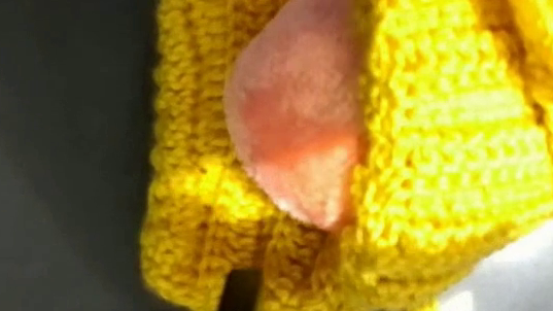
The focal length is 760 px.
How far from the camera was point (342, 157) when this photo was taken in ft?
0.652

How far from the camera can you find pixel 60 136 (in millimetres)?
293

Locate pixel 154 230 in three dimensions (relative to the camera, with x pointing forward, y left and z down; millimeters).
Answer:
(253, 40, 25)

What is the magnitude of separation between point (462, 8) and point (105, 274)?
0.173 meters

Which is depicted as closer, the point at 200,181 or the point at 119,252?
the point at 200,181

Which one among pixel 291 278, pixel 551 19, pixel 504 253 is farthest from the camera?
pixel 504 253

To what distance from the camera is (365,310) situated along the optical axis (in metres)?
0.236

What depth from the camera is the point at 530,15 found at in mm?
178

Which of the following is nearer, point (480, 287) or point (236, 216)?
point (236, 216)

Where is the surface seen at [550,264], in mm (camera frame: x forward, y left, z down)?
(283, -106, 42)

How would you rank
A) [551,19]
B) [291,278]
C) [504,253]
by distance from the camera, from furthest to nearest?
1. [504,253]
2. [291,278]
3. [551,19]

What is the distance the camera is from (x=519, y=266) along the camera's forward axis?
0.930 ft

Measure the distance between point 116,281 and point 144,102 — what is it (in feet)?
0.227

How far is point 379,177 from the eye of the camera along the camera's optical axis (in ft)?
0.626

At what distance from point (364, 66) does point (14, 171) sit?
159 mm

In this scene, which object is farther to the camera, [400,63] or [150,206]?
[150,206]

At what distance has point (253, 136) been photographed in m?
0.212

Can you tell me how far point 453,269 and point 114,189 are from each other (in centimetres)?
13.8

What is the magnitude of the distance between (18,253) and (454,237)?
0.569 ft

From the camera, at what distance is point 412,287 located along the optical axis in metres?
0.215

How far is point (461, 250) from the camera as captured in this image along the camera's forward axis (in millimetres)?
207

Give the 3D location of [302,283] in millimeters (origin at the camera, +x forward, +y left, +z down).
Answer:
(254, -9, 44)

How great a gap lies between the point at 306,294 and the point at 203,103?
0.073 meters
